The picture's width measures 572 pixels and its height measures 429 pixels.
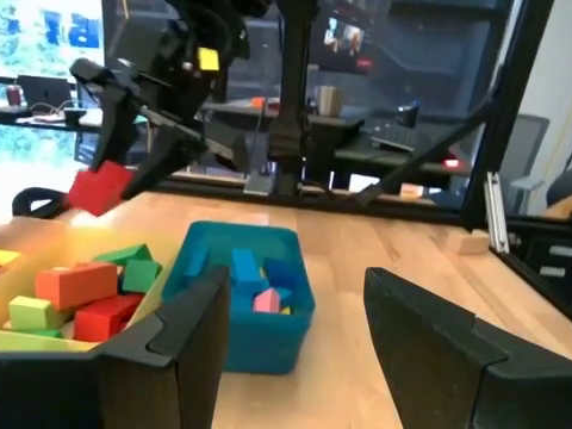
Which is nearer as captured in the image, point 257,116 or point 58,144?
point 257,116

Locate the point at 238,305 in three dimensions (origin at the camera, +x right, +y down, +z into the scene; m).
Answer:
(-0.045, 0.087, 0.365)

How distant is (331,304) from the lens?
0.449 m

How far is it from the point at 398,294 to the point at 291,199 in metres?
0.675

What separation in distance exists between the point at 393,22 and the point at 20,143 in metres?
2.941

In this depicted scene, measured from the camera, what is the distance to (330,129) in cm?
103.1

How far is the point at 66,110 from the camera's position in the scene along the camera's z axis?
1931 millimetres

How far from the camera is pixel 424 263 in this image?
587 mm

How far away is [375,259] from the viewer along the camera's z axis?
580mm

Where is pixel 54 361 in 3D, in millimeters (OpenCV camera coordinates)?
(-22, 14, 34)

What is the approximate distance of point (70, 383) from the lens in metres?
0.034

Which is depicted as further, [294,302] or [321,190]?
[321,190]

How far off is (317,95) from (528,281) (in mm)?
732

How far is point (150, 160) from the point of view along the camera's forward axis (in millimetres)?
329

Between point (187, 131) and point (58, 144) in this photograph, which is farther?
point (58, 144)

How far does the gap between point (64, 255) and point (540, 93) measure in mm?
3303

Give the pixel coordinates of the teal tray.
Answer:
(240, 303)

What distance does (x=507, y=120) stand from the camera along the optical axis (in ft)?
2.303
